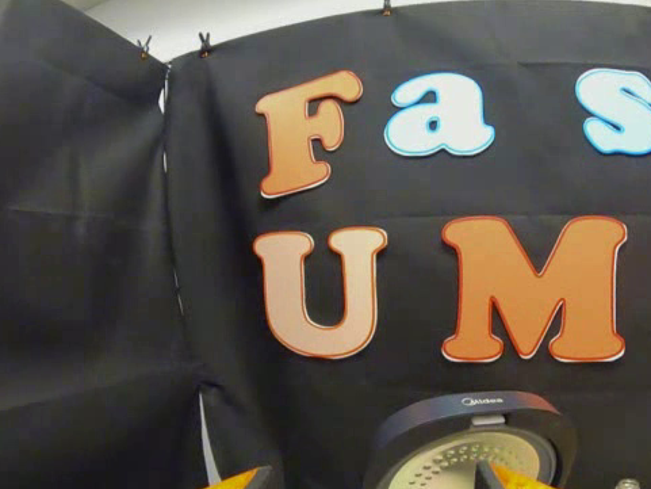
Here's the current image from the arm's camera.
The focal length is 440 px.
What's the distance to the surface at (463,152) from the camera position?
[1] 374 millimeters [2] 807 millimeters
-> 2
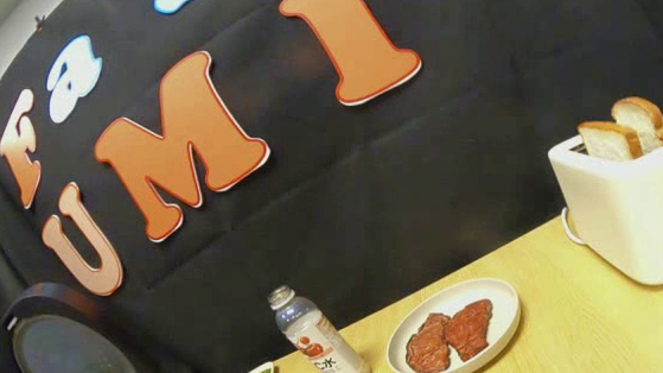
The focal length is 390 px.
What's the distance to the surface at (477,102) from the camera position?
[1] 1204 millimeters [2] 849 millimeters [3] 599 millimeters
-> 3
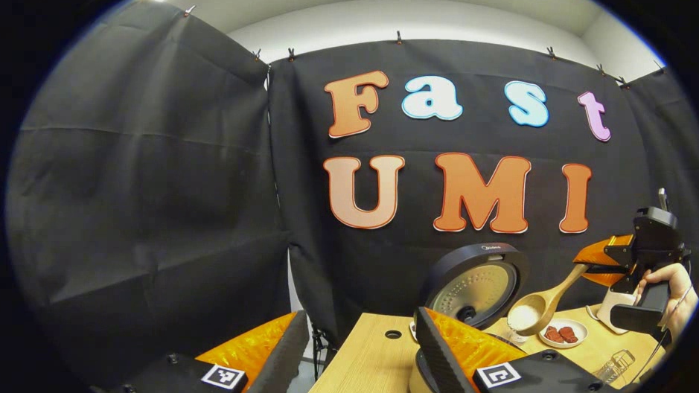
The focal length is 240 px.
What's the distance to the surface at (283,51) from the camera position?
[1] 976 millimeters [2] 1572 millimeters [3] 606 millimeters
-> 1
